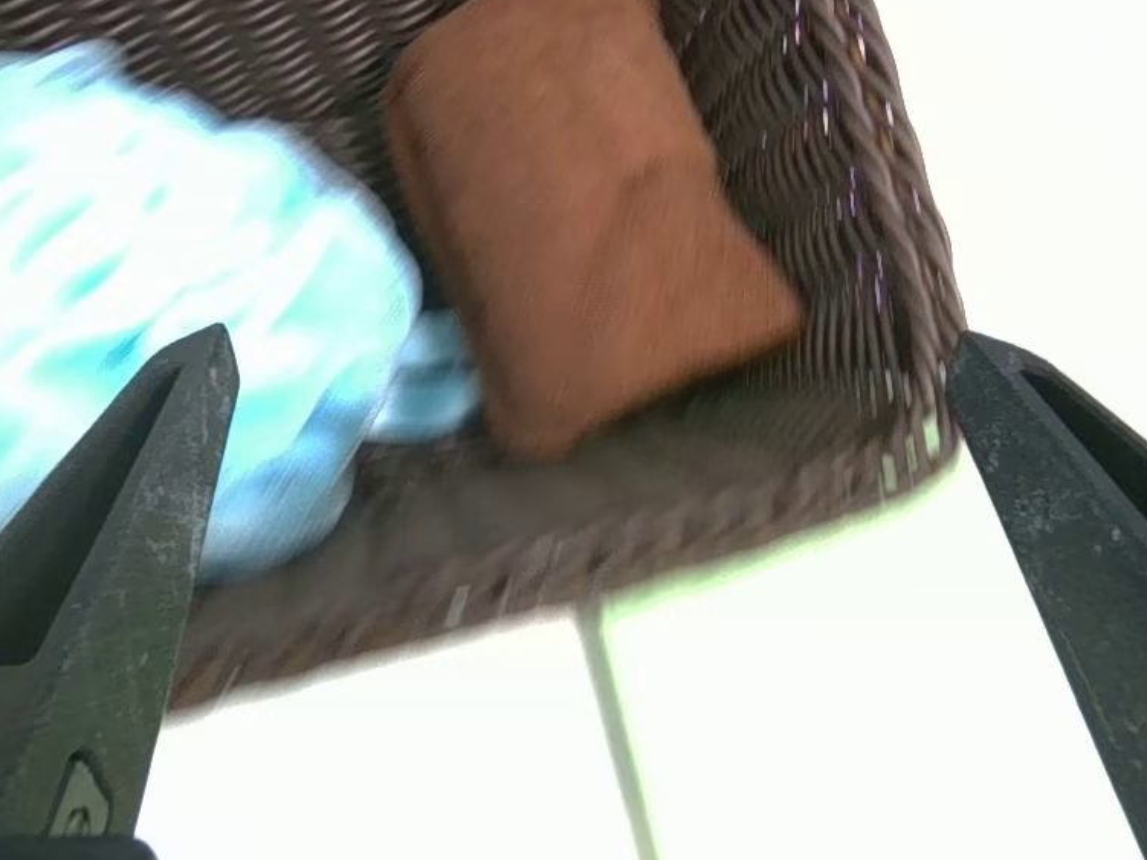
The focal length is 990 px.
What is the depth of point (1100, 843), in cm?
30.4
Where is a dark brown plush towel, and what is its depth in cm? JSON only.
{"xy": [620, 292], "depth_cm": 27.6}
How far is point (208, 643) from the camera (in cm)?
21.5
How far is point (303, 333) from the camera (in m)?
0.225
